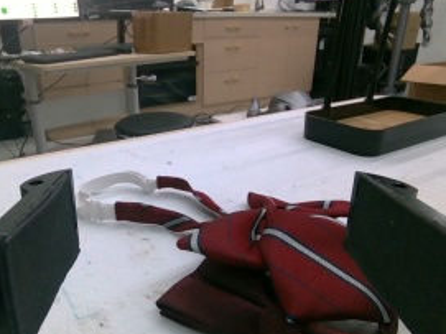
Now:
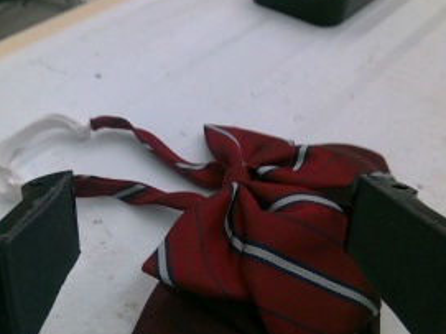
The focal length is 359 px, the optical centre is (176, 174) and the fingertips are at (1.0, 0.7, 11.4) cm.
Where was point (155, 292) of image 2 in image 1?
[182, 278]
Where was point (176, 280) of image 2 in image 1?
[203, 249]
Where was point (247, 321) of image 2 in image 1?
[258, 292]
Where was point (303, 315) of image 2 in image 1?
[308, 280]
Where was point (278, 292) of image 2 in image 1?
[289, 260]
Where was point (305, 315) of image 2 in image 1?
[310, 280]
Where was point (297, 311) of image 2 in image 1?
[303, 276]
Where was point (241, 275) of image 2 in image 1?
[258, 250]
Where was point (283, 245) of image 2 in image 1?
[298, 233]
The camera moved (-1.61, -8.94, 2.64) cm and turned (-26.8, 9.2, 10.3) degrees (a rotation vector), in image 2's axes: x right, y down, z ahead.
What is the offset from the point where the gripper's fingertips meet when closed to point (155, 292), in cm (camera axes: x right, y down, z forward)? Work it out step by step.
Match in image 1: (182, 278)
Lens distortion: small
Corrected for the turn = (182, 278) rotated by (26.8, -9.2, -10.3) degrees = (127, 110)
Disparity in y = 110 - 292 = -182 px
Pixels from centre = 110 - 174 = -64 px
Depth = (focal length * move down - pixels from centre * move ahead) / disparity = (359 * (-8.94) - (-64) * 2.64) / (-182) = (-3209.46 - (-168.96)) / (-182) = -3040.5 / (-182) = 16.7 cm
Right of the camera = (x - centre x) * depth / focal length = (155 - 176) * 16.7 / 359 = -1.0 cm
Down from the camera = (y - centre y) * depth / focal length = (292 - 174) * 16.7 / 359 = 5.5 cm
Offset = (right, down, depth) - fingertips = (-1.0, 5.5, 16.7) - (1.0, 0.7, 11.4) = (-2.0, 4.8, 5.3) cm
Between the fingers? no
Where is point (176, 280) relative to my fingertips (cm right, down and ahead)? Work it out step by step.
Match in image 1: (203, 249)
Lens distortion: small
Corrected for the turn = (203, 249) rotated by (26.8, -9.2, -10.3) degrees = (142, 78)
Disparity in y = 78 - 280 = -202 px
Pixels from centre = 78 - 174 = -96 px
Depth = (focal length * move down - pixels from centre * move ahead) / disparity = (359 * (-8.94) - (-96) * 2.64) / (-202) = (-3209.46 - (-253.44)) / (-202) = -2956.02 / (-202) = 14.6 cm
Right of the camera = (x - centre x) * depth / focal length = (176 - 176) * 14.6 / 359 = 0.0 cm
Down from the camera = (y - centre y) * depth / focal length = (280 - 174) * 14.6 / 359 = 4.3 cm
Offset = (right, down, depth) - fingertips = (0.0, 4.3, 14.6) - (1.0, 0.7, 11.4) = (-1.0, 3.6, 3.2) cm
Between the fingers? no
